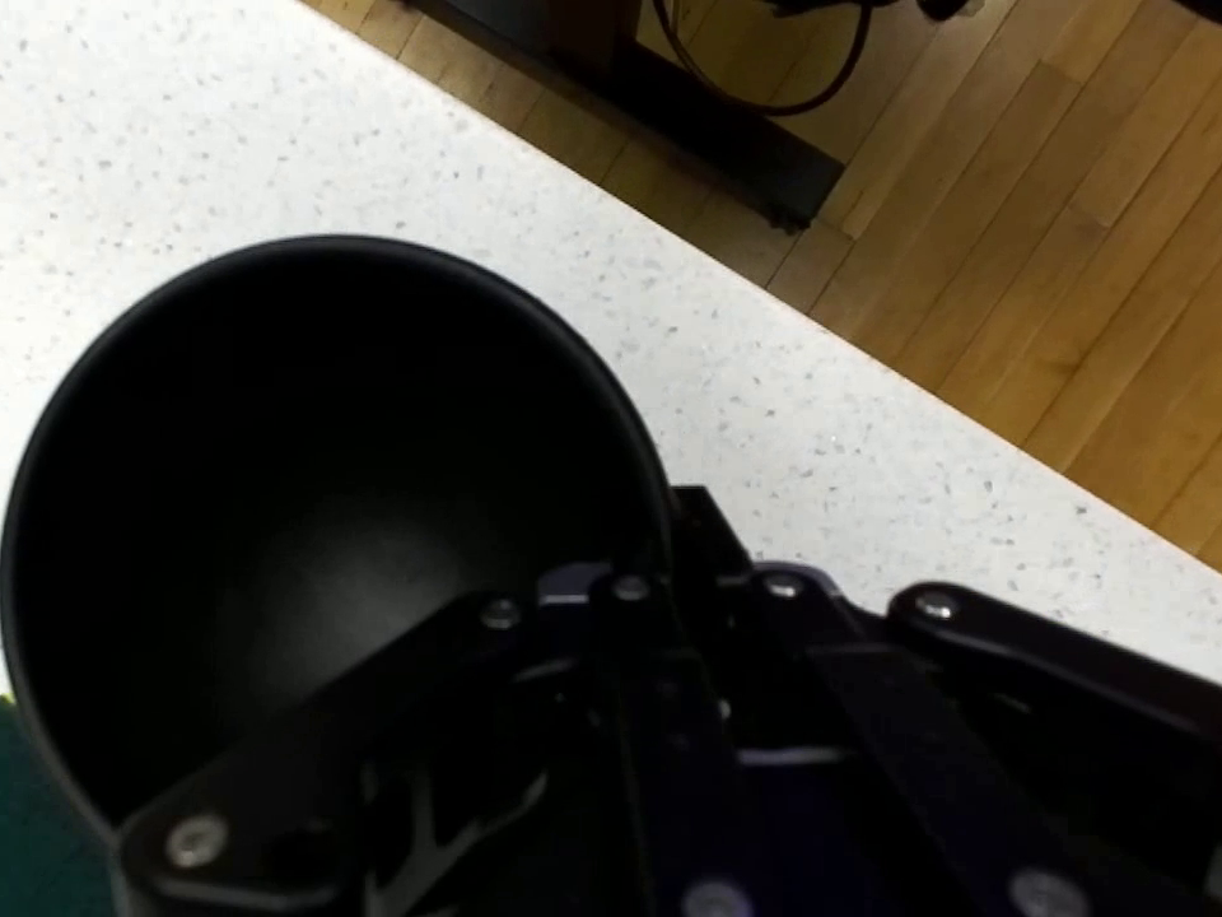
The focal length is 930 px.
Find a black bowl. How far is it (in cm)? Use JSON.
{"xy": [339, 443], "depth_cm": 19.9}
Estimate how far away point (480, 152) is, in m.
0.283
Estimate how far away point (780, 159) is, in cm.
106.0
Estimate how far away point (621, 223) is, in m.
0.282
